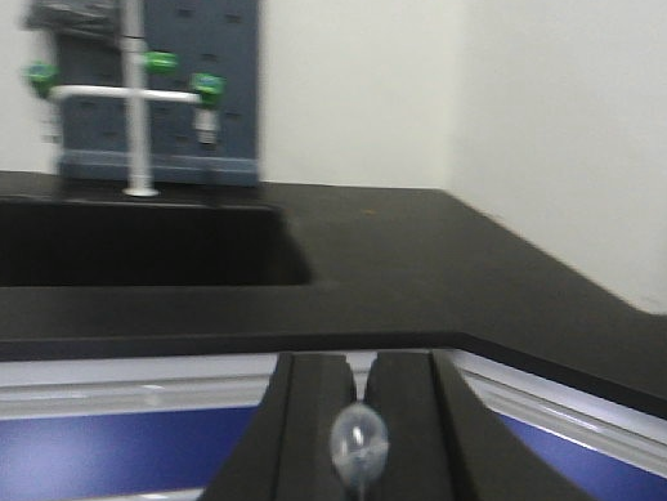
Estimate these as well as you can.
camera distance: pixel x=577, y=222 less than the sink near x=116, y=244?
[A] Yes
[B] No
A
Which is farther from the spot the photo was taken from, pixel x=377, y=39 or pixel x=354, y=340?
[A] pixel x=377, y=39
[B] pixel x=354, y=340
A
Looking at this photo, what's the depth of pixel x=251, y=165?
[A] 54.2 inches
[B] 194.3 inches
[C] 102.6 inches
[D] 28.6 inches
A
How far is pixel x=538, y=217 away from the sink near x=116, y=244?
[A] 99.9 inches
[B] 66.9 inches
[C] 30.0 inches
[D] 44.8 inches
C
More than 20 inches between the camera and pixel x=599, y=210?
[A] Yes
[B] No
A
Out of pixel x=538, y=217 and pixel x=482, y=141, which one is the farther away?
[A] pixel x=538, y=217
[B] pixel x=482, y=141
B
